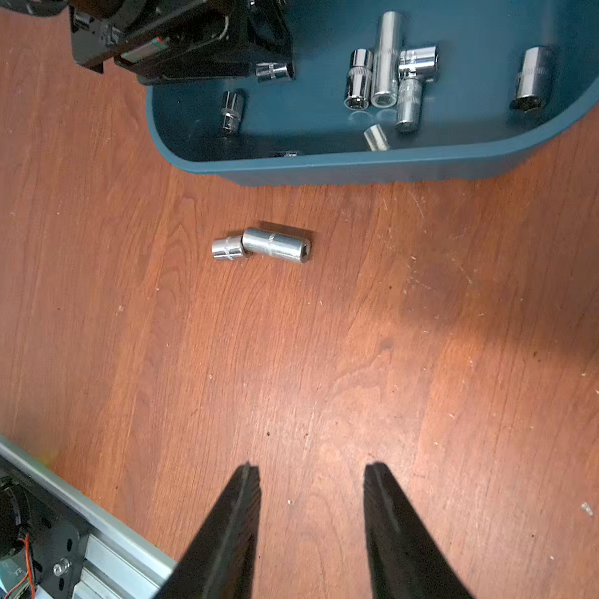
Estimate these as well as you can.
What is the lateral distance, with direction, from the gripper tips to the long chrome cylindrical socket at (361, 59)? Use centimetres.

right 2.5 cm

what is distance of the shallow teal-blue plastic storage box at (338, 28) to the camera
Use centimetres.

23.4 cm

If the end effector should aim straight at the shallow teal-blue plastic storage box, what in-plane move is needed? Use centimetres.

right 1.1 cm and up 13.9 cm

In the gripper's frame of reference, is the long chrome cylindrical socket at (361, 59) up or down from the jaws' axis, and how much? Use centimetres.

up 11.9 cm

Determine if the end effector, advanced 31 cm along its pointing direction, would still be short of the long chrome cylindrical socket at (361, 59). Yes or no?

no

